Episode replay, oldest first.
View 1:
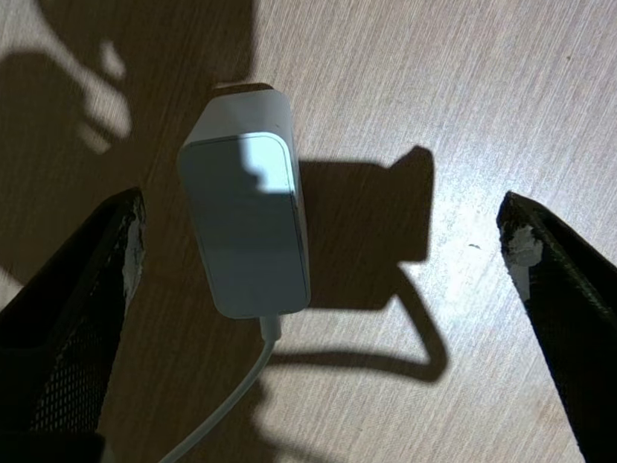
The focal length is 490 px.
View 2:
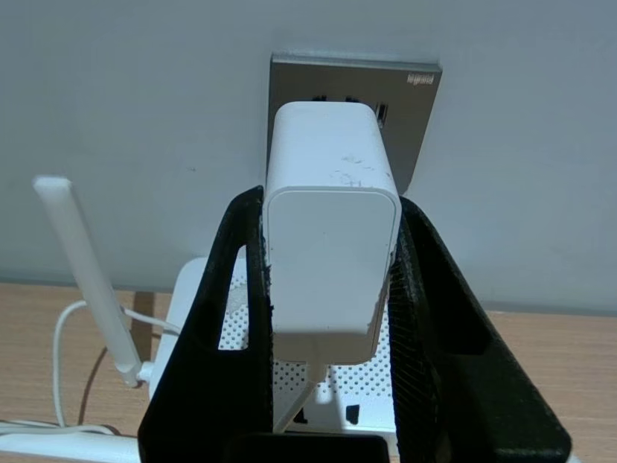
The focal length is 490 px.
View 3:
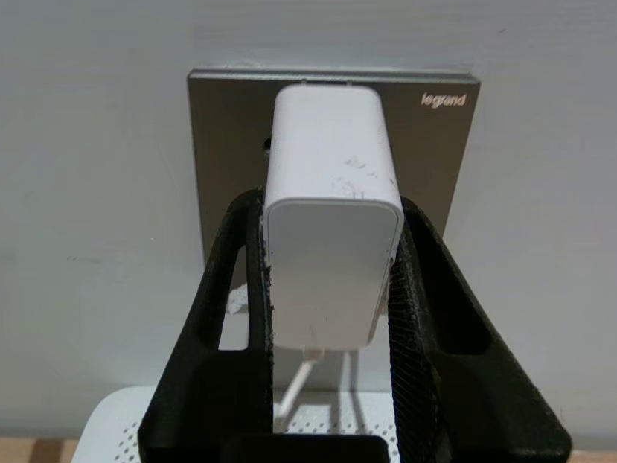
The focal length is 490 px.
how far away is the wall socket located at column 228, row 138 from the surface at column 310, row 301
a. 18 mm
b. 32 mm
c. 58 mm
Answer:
c
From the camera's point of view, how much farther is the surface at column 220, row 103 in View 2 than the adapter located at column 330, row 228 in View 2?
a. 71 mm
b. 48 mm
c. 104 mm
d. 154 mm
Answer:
d
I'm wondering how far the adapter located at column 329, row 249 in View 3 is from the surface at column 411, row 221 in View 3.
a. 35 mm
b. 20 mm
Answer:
b
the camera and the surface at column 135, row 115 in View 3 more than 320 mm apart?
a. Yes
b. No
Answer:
b
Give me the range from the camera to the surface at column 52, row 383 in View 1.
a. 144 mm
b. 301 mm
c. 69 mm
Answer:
c
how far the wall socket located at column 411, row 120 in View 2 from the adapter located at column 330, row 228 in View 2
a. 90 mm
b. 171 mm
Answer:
b
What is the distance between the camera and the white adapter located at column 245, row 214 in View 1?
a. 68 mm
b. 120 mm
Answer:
b
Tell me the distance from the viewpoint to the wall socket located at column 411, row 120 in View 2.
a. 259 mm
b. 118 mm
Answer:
a
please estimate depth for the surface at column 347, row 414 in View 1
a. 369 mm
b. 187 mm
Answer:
b
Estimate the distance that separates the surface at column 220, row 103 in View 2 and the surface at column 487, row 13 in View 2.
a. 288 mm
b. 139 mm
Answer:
b
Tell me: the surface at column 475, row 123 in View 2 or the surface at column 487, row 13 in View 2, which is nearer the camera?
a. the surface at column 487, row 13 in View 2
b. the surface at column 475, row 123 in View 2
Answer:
a
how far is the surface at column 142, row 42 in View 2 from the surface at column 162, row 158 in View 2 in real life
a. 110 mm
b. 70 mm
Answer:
b
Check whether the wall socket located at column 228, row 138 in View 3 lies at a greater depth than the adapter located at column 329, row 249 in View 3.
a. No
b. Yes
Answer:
b
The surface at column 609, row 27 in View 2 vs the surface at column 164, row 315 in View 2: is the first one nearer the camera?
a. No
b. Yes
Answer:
b
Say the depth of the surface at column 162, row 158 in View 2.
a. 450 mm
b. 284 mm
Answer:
b
